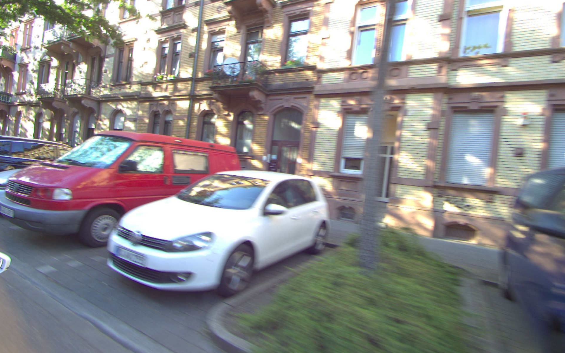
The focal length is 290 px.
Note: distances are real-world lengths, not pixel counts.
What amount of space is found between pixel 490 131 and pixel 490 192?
1.74 meters

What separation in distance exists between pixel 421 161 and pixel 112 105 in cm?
1728

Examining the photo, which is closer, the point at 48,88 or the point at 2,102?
the point at 48,88

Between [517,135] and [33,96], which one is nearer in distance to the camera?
[517,135]

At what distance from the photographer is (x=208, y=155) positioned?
6885 mm

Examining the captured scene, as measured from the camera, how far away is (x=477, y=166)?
8.54 meters

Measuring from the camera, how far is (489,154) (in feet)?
27.6

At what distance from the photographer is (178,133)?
47.9ft

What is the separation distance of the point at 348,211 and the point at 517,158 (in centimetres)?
494

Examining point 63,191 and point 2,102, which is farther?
point 2,102

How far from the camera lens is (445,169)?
8818mm

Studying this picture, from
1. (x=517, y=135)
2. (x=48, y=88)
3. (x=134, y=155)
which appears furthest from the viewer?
(x=48, y=88)

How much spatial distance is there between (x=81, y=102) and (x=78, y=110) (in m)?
1.93

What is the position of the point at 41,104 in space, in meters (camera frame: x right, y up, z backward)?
(-16.98, 4.88, -20.76)

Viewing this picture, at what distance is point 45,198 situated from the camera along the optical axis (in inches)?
168

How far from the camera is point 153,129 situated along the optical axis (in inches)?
628

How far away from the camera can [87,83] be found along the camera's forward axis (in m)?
19.8

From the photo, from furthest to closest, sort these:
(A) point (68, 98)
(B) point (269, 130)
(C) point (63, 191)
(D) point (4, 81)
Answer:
(D) point (4, 81), (A) point (68, 98), (B) point (269, 130), (C) point (63, 191)

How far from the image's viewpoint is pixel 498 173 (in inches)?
320

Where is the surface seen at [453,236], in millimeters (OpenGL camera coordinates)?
(5126, -1743, -8660)

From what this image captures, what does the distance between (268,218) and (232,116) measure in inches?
387

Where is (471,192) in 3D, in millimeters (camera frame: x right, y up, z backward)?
(5471, -447, -8397)

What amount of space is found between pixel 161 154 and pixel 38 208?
2.09 metres
